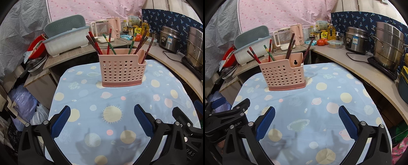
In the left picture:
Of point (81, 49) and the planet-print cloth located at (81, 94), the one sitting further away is point (81, 49).
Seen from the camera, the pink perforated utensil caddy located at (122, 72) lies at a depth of 28.1 cm.
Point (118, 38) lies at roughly 70.8 cm from the camera.
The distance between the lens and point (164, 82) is 30.9 cm.
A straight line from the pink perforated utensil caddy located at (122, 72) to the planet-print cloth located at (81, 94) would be 18.7 cm long.
